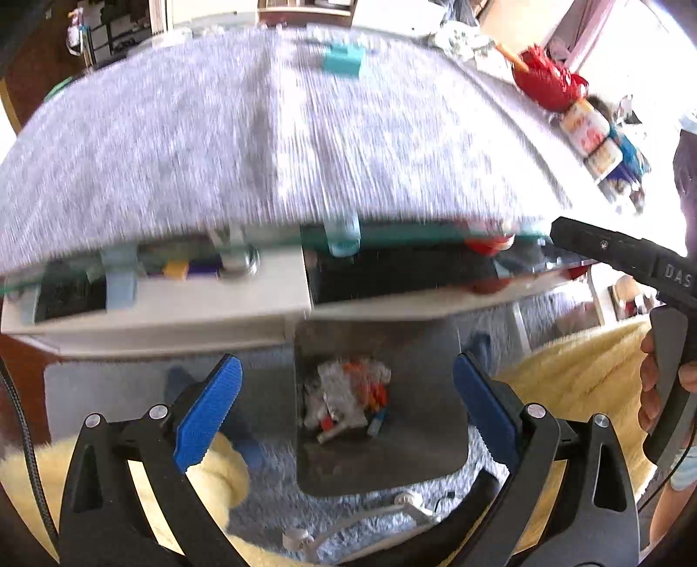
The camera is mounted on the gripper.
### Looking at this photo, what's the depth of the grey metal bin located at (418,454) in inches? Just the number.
9.3

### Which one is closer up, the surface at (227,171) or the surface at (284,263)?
surface at (227,171)

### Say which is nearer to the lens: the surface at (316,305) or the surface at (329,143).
surface at (329,143)

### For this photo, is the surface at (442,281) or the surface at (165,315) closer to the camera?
surface at (165,315)

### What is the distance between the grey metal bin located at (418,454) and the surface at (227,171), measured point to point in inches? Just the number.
12.1

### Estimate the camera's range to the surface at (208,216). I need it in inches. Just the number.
4.8

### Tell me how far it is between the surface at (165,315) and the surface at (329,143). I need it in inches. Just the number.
9.5

